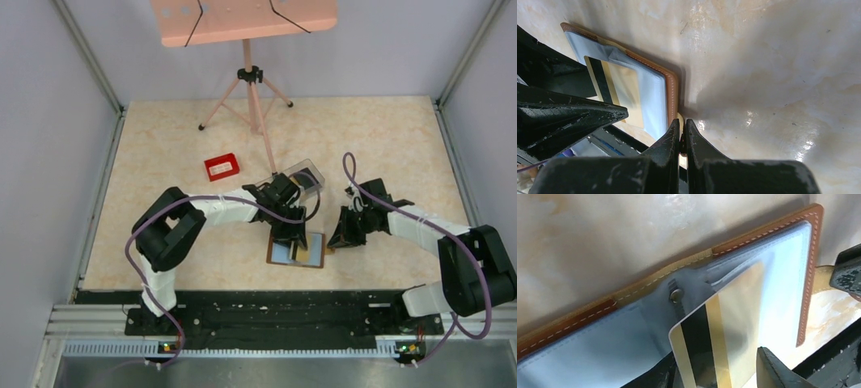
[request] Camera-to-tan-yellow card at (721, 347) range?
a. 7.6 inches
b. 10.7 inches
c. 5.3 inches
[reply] c
